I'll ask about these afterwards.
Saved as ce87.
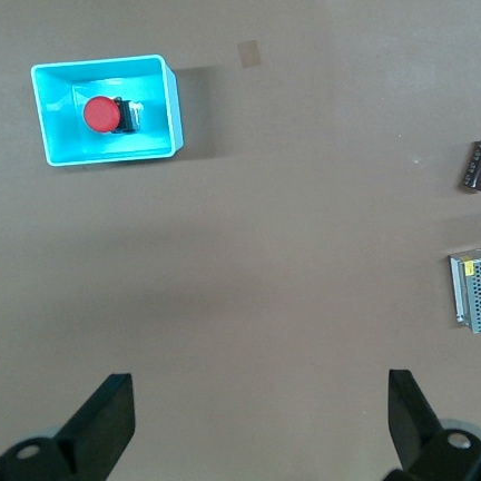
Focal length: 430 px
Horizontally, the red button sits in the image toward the left.
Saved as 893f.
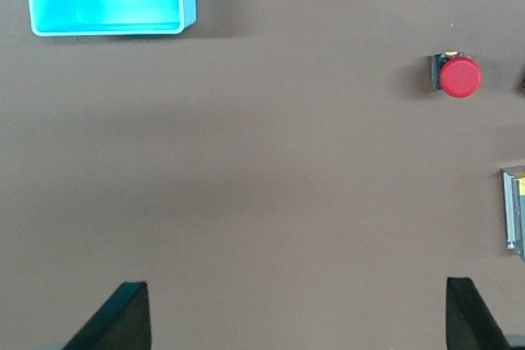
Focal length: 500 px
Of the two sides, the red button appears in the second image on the right.
